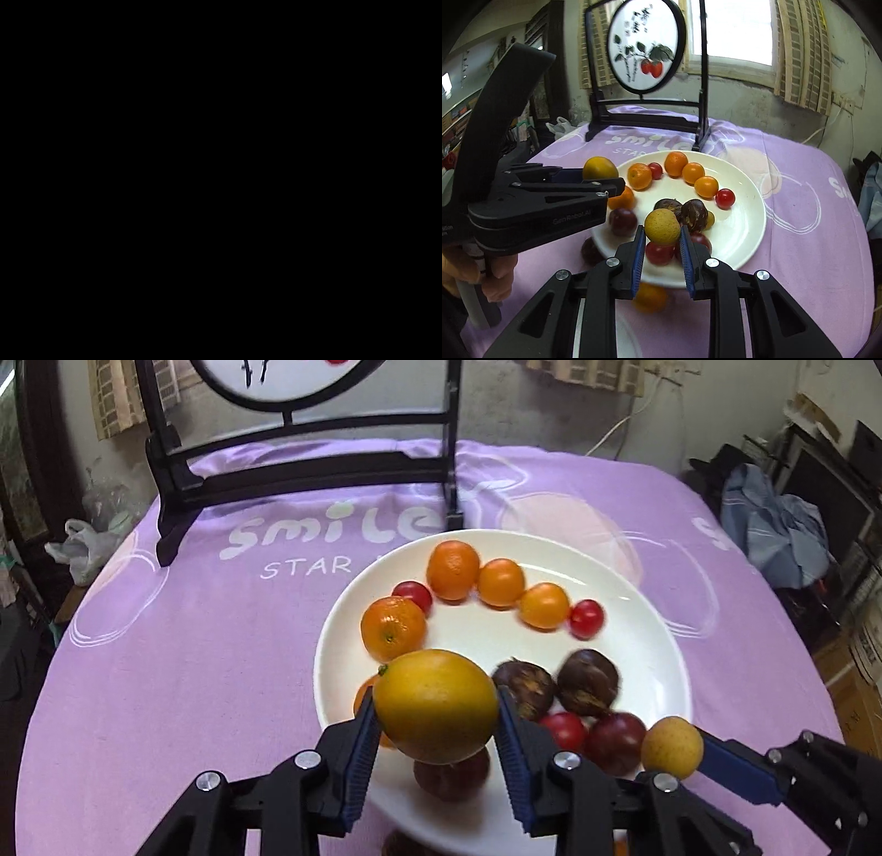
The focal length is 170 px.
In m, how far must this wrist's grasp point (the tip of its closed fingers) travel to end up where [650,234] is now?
0.02

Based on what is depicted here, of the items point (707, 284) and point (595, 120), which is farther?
point (595, 120)

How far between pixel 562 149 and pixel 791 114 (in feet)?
3.65

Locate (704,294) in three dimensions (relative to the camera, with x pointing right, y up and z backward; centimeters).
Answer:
(1.8, -4.7, -6.2)

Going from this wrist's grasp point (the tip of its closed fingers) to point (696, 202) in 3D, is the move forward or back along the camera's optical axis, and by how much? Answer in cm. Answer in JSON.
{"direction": "forward", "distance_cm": 6.8}

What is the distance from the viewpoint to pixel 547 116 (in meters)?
1.23

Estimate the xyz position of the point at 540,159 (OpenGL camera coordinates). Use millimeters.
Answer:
(-360, 82, -399)

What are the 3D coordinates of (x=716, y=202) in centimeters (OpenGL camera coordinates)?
(8.2, -2.2, -24.7)

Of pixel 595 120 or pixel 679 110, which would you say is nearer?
pixel 595 120

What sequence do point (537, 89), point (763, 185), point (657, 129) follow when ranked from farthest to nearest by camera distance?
1. point (537, 89)
2. point (657, 129)
3. point (763, 185)

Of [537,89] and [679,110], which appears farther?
[537,89]

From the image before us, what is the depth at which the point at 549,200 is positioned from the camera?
0.243 feet

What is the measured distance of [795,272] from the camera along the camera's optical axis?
153mm

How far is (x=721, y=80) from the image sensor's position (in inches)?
30.77

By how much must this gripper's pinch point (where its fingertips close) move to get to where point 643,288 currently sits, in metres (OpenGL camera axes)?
(-0.020, -0.062, -0.017)

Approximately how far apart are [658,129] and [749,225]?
1.221 feet

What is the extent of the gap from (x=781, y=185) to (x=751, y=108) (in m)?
0.76

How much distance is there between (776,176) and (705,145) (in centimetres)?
18.8

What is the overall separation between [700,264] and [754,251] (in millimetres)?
123

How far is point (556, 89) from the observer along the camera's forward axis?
1092 millimetres

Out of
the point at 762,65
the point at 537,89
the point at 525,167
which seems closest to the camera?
the point at 525,167

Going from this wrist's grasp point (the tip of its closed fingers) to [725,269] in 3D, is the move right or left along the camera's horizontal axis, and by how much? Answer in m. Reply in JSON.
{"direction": "right", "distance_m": 0.028}

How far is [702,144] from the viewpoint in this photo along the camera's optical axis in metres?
0.39

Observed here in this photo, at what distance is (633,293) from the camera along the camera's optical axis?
6.2 cm

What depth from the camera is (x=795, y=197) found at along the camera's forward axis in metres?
0.24

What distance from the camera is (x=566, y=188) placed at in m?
0.10

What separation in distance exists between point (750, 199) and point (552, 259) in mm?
317
